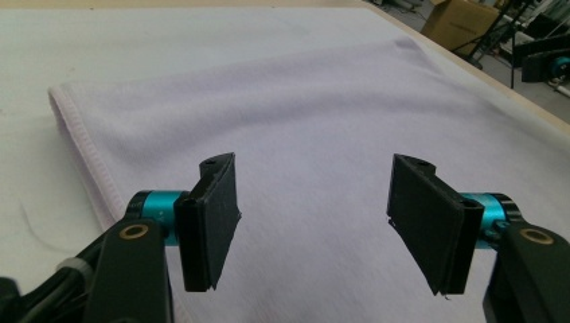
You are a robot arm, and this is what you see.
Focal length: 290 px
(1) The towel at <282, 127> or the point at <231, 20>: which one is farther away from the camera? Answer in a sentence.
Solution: Given the towel at <282, 127> and the point at <231, 20>, the farther one from the lens is the point at <231, 20>.
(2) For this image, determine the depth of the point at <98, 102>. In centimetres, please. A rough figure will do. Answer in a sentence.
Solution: The point at <98, 102> appears at a camera distance of 17cm.
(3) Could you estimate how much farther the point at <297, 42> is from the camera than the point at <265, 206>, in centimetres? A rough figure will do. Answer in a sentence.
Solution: The depth gap between the point at <265, 206> and the farther point at <297, 42> is 16cm.
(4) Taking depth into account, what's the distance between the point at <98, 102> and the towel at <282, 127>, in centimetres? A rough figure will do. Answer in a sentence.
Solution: The direct distance between the point at <98, 102> and the towel at <282, 127> works out to 12cm.
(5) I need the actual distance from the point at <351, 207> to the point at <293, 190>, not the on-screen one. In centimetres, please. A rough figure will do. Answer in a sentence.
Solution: The Euclidean distance from the point at <351, 207> to the point at <293, 190> measures 4cm.
